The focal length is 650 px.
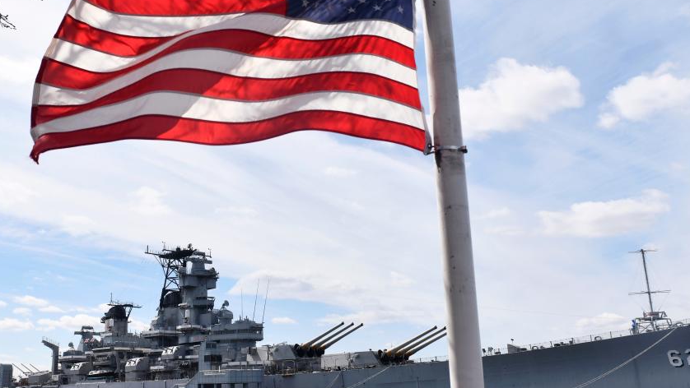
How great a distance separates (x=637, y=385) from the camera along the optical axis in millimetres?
34681

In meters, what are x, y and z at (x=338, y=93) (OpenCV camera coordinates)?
(-0.05, -0.73, 4.69)

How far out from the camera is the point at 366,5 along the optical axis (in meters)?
4.71

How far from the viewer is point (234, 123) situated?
486 cm

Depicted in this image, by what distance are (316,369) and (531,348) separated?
19.5 meters

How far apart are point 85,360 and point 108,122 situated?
3047 inches

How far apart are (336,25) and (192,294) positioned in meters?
63.0

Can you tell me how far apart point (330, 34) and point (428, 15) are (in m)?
1.13

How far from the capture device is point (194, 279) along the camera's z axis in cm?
6485

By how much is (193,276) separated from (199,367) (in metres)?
12.2

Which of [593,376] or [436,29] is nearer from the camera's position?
[436,29]

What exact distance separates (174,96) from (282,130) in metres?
0.94

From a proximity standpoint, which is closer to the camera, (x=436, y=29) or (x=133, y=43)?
(x=436, y=29)

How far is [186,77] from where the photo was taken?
4969mm

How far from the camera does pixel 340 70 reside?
472cm

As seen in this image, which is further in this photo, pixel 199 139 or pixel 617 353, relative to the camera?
pixel 617 353

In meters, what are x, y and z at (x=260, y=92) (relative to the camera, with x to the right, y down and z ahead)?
(-0.64, -0.77, 4.85)

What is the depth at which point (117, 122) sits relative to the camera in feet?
15.8

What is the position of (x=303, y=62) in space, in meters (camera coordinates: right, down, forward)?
(-0.31, -0.98, 4.81)

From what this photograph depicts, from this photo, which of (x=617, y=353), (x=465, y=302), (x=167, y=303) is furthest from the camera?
(x=167, y=303)

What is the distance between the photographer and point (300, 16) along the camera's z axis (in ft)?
16.0

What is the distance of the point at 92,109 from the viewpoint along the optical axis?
4852mm

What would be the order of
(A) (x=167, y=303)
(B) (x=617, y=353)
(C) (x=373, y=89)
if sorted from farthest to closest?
(A) (x=167, y=303) > (B) (x=617, y=353) > (C) (x=373, y=89)
